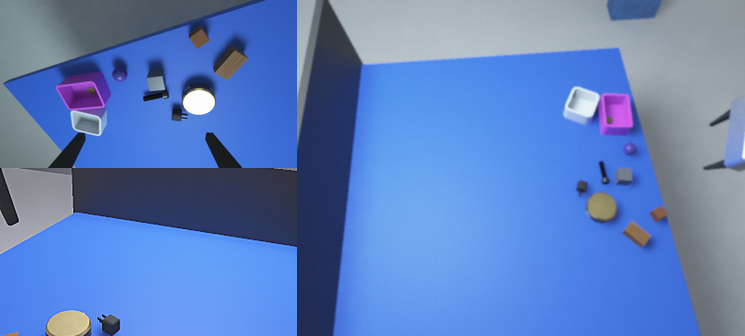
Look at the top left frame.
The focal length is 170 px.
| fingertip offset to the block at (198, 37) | Right 110 mm; up 56 mm; forward 248 mm |
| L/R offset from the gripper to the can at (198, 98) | Right 132 mm |
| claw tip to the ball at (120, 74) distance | 303 mm |
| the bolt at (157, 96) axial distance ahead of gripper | 310 mm |
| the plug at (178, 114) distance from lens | 474 mm |
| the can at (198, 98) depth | 428 mm |
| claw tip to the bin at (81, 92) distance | 439 mm |
